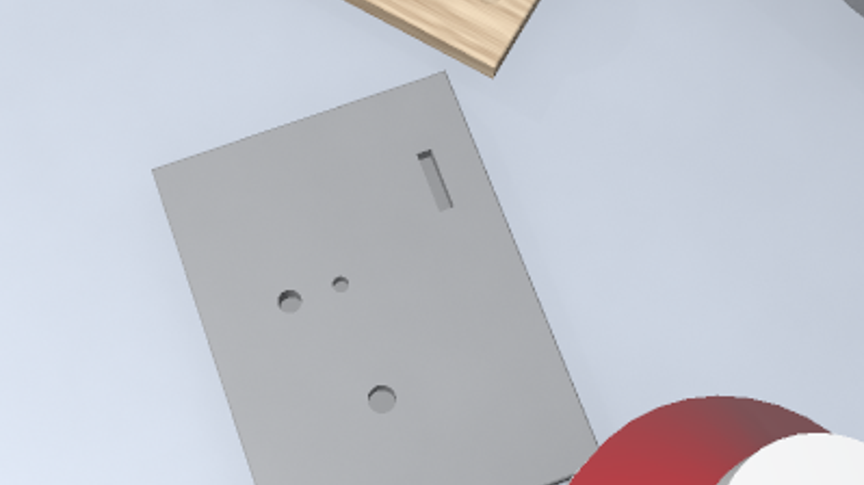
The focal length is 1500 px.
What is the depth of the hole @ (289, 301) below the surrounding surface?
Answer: 0.008 m
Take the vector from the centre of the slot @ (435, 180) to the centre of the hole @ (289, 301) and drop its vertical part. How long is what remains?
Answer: 0.051 m
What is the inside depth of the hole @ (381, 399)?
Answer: 0.007 m
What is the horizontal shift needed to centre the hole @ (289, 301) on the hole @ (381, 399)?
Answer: 0.035 m
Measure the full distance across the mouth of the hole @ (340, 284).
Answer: 0.004 m
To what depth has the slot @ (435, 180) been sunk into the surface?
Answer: 0.006 m
